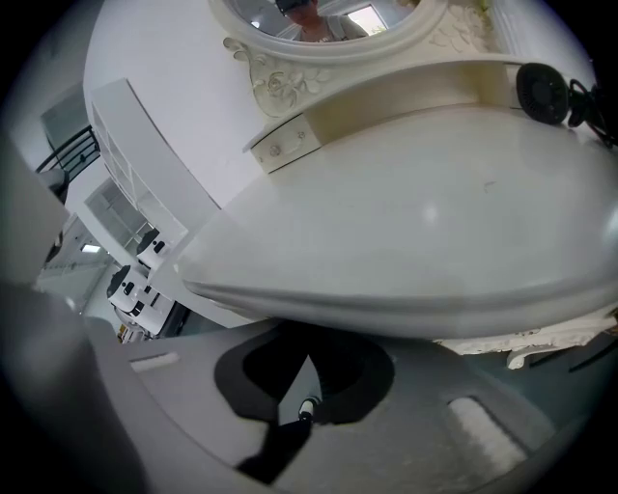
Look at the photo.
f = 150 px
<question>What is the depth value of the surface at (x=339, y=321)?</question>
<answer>~6.0cm</answer>
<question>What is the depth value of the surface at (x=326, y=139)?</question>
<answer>~27.1cm</answer>
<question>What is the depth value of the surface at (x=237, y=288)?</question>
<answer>~9.3cm</answer>
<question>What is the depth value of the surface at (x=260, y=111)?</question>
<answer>~32.2cm</answer>
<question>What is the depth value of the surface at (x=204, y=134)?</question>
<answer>~46.1cm</answer>
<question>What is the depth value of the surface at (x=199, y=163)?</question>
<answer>~59.8cm</answer>
